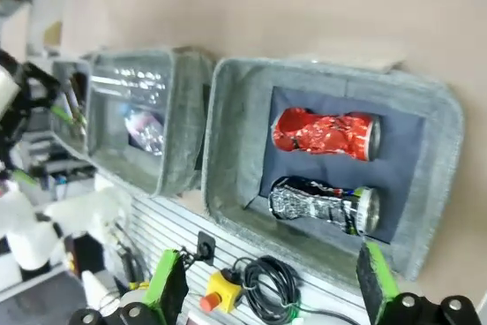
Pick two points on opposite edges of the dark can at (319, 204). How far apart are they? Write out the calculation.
True span ≈ 13.7 cm
Opposite edges: (268, 197), (379, 213)
Span in the image = √((379 - 268)² + (213 - 197)²) = 112 px
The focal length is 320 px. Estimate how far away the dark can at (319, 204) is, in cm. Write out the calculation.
Depth = focal length · true span / span in the image = 320 · 13.7 / 112 = 39.1 cm
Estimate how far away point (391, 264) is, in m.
0.35
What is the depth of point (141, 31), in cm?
58.6
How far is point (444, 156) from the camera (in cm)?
26.6
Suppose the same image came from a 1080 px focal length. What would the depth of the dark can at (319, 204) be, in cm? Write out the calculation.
Depth = focal length · true span / span in the image = 1080 · 13.7 / 112 = 132.1 cm
